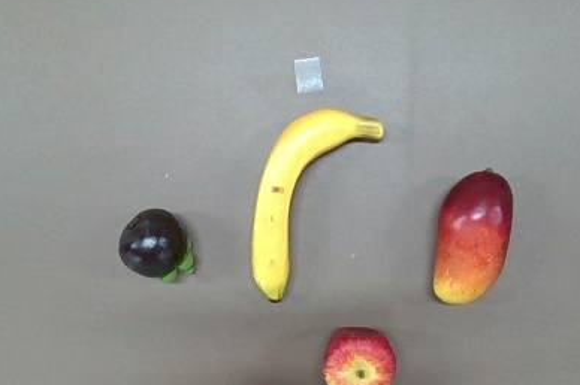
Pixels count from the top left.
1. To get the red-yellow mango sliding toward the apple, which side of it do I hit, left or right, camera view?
right
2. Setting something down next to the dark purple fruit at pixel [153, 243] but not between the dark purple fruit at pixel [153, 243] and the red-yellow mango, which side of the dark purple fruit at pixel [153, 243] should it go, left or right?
left
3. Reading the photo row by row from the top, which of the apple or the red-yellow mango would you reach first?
the red-yellow mango
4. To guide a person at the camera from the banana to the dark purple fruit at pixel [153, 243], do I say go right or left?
left
